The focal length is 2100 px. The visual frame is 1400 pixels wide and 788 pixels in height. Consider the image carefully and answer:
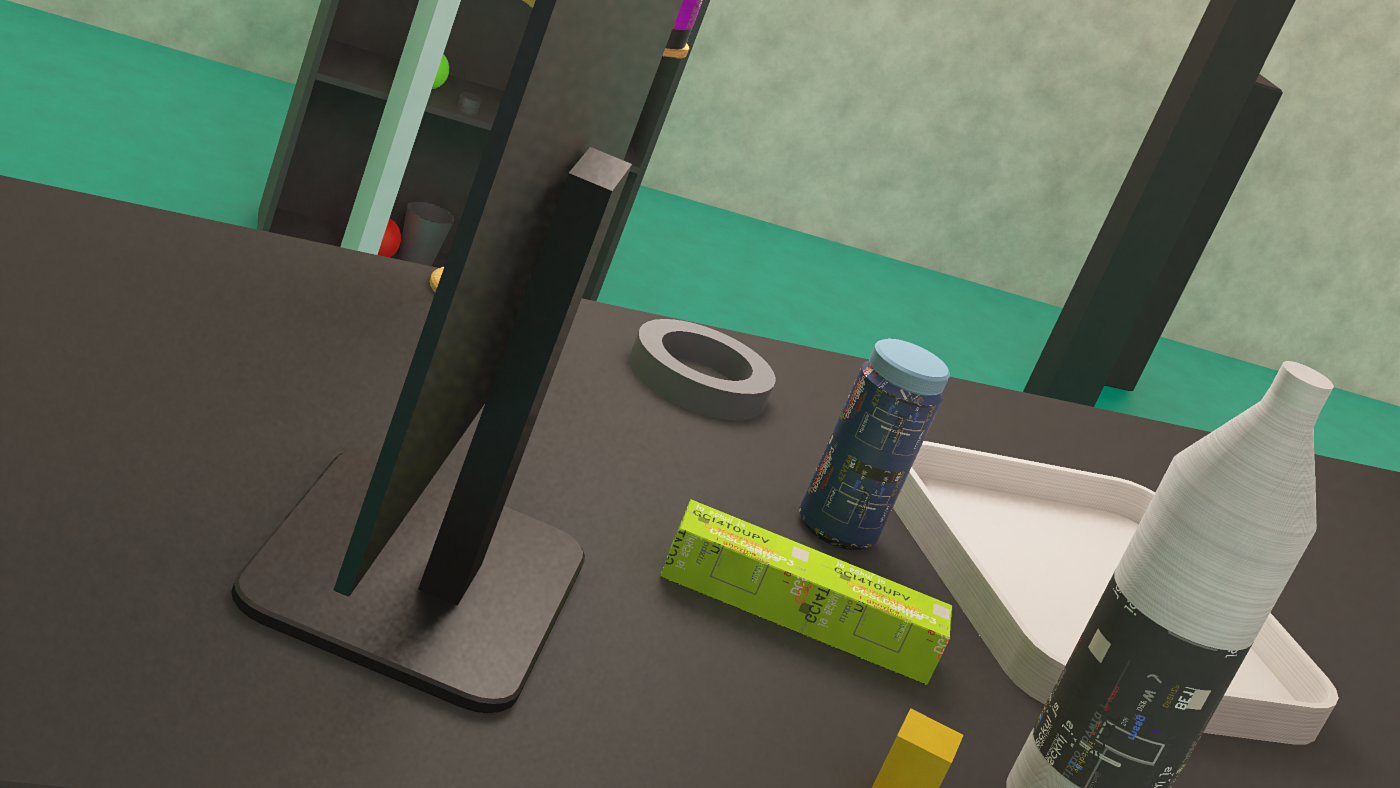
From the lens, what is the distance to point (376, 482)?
934mm

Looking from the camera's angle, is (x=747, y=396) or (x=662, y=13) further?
(x=747, y=396)

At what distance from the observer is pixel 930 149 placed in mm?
4171

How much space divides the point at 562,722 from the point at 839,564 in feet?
0.904

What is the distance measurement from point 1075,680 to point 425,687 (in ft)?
1.244

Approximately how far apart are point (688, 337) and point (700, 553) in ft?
1.188

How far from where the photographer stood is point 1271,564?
1.163m

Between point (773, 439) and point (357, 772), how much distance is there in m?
0.611

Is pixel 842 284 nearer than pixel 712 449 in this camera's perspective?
No

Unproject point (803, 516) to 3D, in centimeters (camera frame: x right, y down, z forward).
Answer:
(7.3, 8.7, 148.9)

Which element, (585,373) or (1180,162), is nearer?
(585,373)

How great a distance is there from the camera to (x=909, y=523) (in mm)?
1550

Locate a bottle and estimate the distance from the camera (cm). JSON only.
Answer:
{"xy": [1185, 600], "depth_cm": 117.4}

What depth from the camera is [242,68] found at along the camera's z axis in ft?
12.723

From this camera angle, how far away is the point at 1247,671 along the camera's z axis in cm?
153.9

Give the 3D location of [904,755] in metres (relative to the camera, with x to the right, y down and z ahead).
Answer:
(0.115, 0.204, 1.186)

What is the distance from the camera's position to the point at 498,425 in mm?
1170

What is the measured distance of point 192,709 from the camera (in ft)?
3.475
